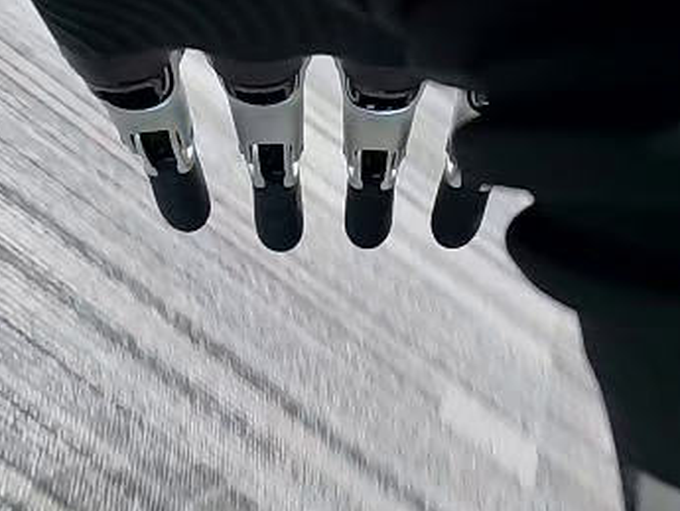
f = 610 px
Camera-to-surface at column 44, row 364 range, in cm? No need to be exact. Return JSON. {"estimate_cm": 29}
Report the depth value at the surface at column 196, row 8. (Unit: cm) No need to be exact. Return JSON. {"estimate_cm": 8}
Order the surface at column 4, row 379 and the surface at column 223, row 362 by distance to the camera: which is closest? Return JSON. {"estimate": "surface at column 4, row 379"}
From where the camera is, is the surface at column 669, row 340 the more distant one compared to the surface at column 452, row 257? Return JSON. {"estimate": false}
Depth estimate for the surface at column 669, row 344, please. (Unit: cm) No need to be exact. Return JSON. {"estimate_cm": 6}
